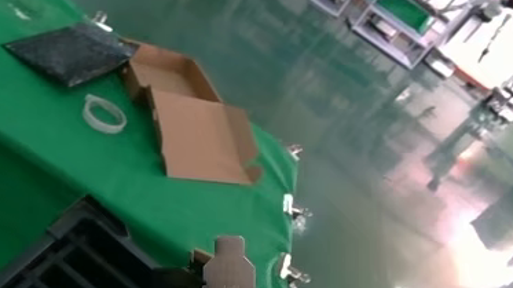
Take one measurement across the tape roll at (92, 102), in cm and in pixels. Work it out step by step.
True size ≈ 9.1 cm
Opposite edges: (84, 106), (124, 126)
Apparent size = √((124 − 84)² + (126 − 106)²) = 45 px
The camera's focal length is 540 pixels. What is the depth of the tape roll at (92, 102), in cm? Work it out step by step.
Depth = focal length × true size ÷ apparent size = 540 × 9.1 ÷ 45 = 109.2 cm
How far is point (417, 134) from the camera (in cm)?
473.1
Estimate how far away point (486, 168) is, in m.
5.076
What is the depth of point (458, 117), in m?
5.851
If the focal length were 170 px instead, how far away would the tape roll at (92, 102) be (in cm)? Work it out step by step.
Depth = focal length × true size ÷ apparent size = 170 × 9.1 ÷ 45 = 34.4 cm
